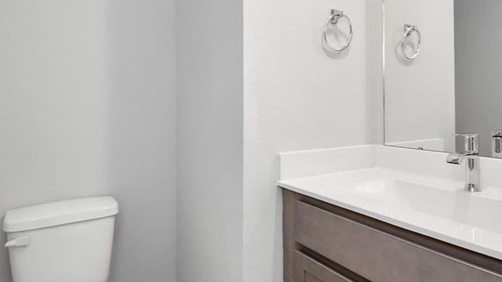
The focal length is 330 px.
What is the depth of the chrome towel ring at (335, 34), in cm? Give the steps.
Endpoints: (337, 8), (337, 54)
Physical span ≈ 19.3 cm
Span in pixels = 54 - 8 = 46 px
Depth = focal length · physical span / span in pixels = 330 · 19.3 / 46 = 138.5 cm
